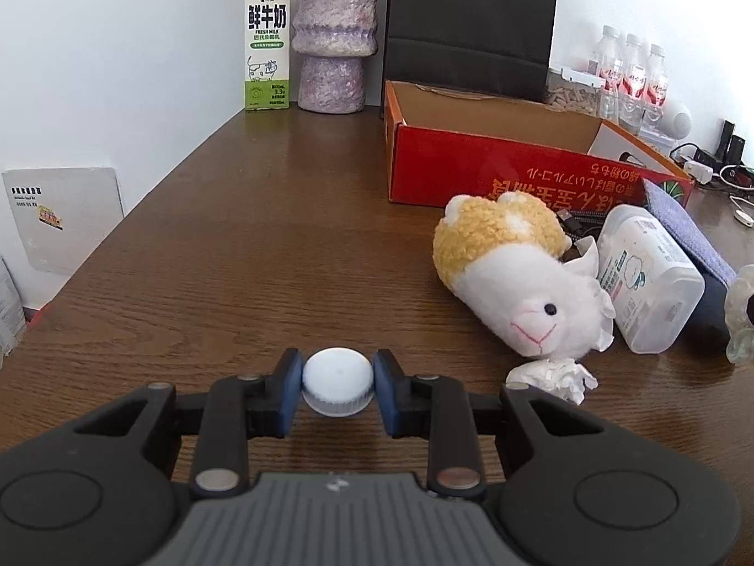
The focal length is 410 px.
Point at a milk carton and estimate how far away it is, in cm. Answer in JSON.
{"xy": [266, 42], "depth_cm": 57.1}
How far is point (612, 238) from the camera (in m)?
0.233
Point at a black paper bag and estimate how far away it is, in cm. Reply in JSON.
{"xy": [470, 15], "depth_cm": 51.1}
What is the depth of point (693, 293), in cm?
17.7
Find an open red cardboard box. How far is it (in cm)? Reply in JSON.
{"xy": [481, 164], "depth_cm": 32.4}
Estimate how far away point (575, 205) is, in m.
0.336
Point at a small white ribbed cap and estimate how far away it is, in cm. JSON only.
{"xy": [337, 384], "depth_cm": 12.6}
